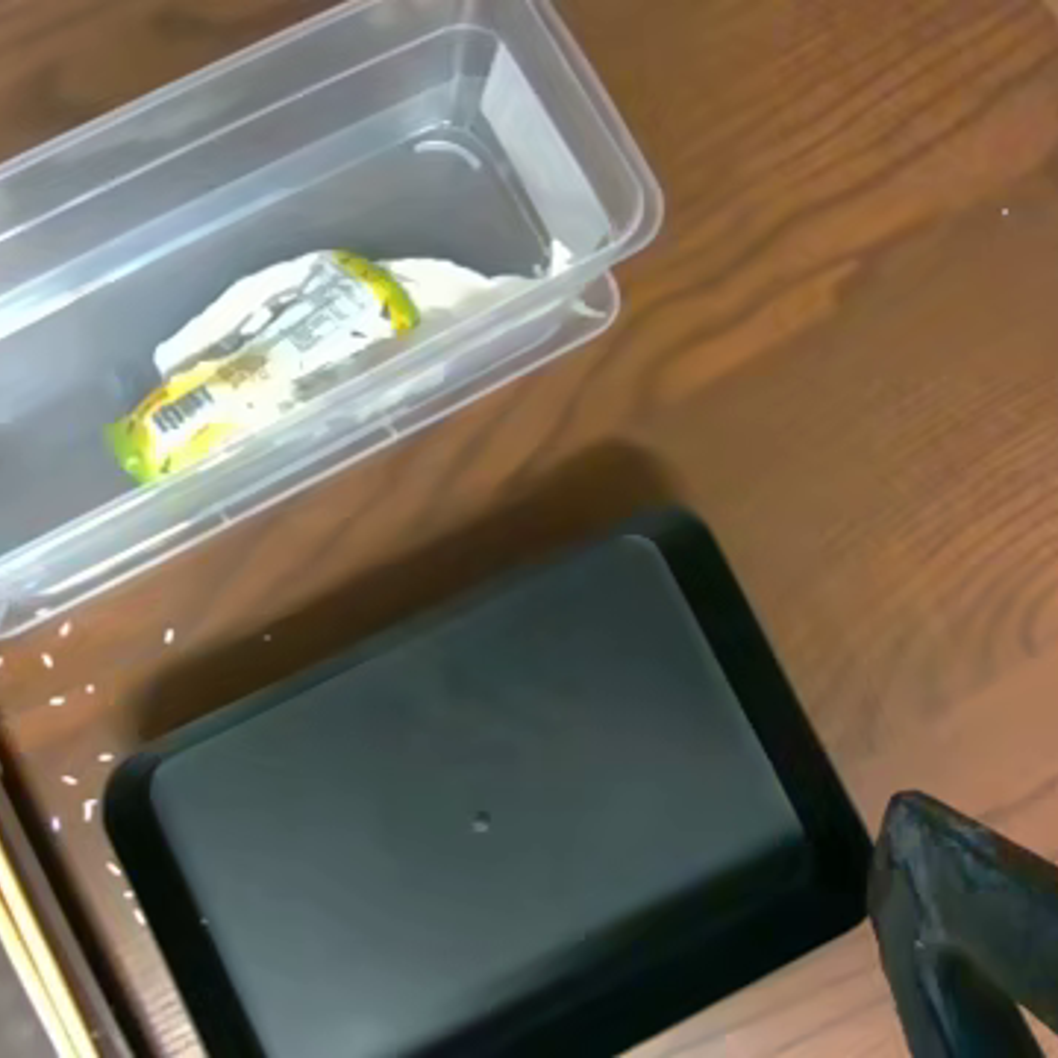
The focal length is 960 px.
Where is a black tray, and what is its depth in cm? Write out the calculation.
Position in the image: (504, 836)
Edges: (184, 992), (795, 701)
Size in pixels = sqrt((795 - 184)**2 + (992 - 701)**2) = 677 px
True size ~ 27.6 cm
Distance = focal length * true size / size in pixels = 960 * 27.6 / 677 = 39.1 cm
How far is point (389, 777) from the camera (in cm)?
40.8
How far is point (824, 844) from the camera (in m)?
0.401
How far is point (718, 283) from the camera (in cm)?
44.2
